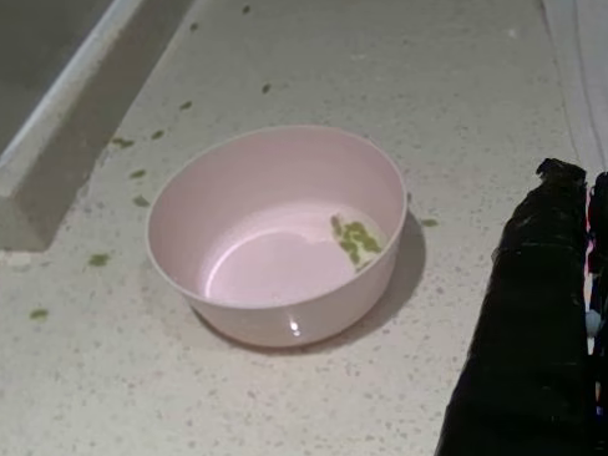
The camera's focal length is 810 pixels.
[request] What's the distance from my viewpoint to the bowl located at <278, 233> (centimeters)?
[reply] Roughly 43.4 cm.
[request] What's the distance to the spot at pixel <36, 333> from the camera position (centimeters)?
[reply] Roughly 42.5 cm.
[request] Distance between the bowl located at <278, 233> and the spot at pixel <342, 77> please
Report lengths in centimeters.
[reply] Roughly 14.0 cm.
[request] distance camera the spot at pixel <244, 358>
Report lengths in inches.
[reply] Roughly 15.3 in.
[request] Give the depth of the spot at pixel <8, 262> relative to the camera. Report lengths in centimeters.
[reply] Roughly 46.1 cm.
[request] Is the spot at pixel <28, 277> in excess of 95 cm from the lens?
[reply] No.
